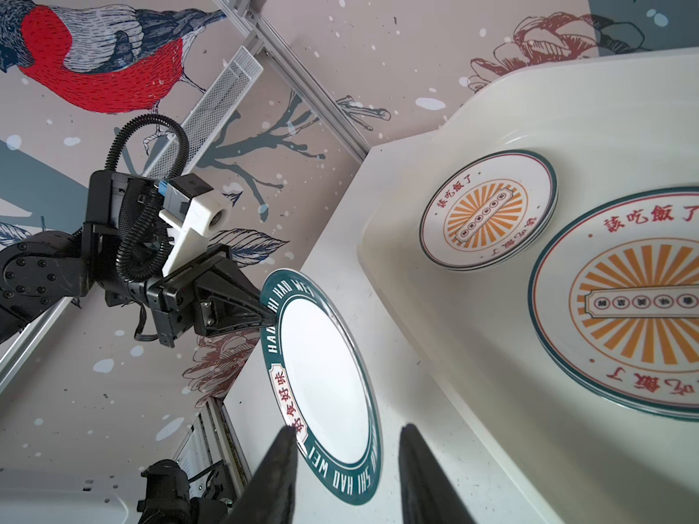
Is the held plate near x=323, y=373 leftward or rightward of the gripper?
Left
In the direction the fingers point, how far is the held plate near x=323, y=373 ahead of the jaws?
0.132m
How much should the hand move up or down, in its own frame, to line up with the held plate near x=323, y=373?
Down: 0.108m
